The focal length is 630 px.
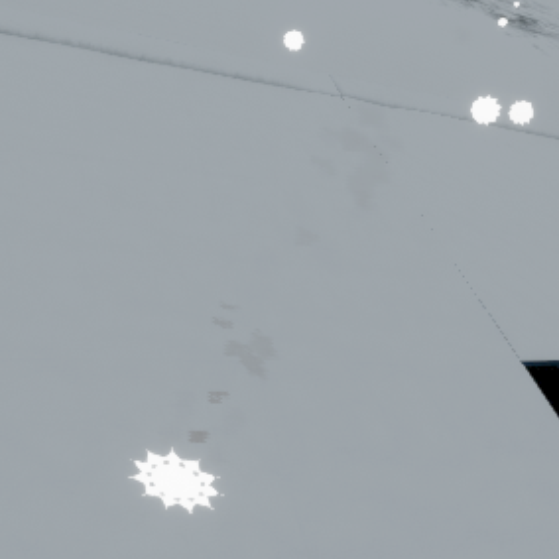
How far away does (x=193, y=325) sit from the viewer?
233 centimetres

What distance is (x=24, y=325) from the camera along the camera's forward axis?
210 centimetres

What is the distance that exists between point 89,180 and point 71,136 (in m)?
0.38

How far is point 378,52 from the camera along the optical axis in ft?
21.6

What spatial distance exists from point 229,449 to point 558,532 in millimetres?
1128

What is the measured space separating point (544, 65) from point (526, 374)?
7.08 metres

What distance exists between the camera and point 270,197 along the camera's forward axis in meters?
3.17

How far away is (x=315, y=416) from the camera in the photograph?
7.22 ft

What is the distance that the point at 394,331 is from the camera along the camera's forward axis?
267 cm

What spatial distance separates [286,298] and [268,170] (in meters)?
1.01

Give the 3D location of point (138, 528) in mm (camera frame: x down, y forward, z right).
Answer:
(652, 1724, -373)

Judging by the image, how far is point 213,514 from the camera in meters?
1.81

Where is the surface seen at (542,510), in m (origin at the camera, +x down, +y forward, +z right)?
(0.77, 2.20, 0.89)

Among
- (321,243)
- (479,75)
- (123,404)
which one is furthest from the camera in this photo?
(479,75)

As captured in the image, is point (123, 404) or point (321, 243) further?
point (321, 243)

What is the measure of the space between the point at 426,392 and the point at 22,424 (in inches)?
56.7

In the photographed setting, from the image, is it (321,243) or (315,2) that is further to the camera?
(315,2)

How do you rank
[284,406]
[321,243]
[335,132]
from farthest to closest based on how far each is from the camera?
[335,132] > [321,243] > [284,406]

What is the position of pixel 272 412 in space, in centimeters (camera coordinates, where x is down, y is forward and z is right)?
(44, 216, -2)

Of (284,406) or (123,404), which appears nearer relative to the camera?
(123,404)

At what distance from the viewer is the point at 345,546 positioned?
1876 millimetres

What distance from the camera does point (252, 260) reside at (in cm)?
274

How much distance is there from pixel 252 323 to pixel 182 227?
0.60m
